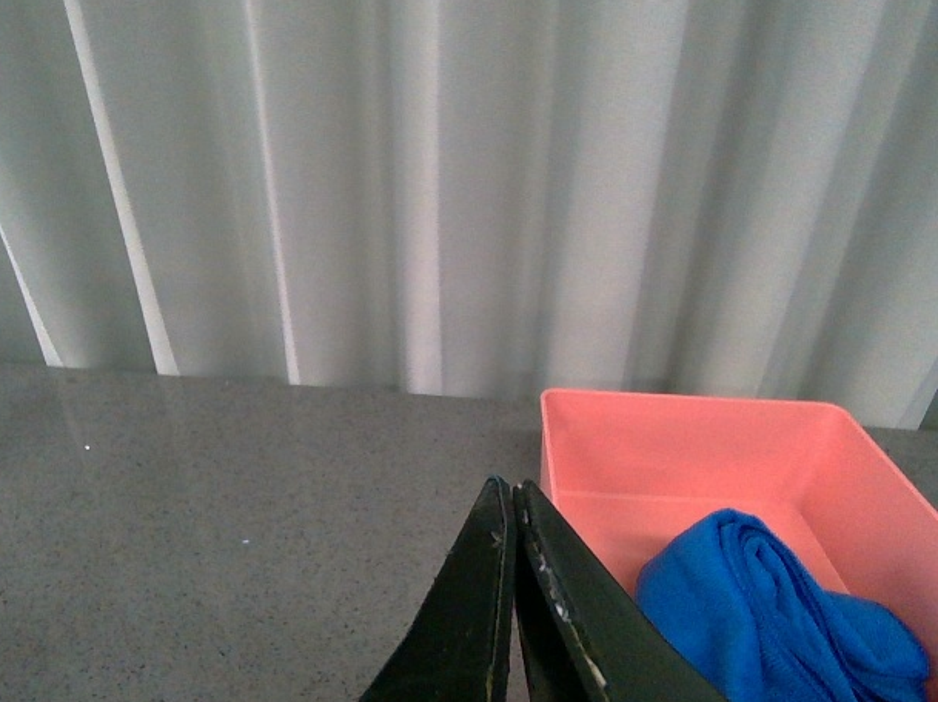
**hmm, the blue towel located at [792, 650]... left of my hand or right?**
Right.

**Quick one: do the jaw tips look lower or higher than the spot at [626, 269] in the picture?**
Lower.

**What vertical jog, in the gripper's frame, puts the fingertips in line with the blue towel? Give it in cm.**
Down by 22.6 centimetres.

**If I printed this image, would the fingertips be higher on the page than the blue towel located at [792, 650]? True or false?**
True.

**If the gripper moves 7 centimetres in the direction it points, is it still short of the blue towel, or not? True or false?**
True.

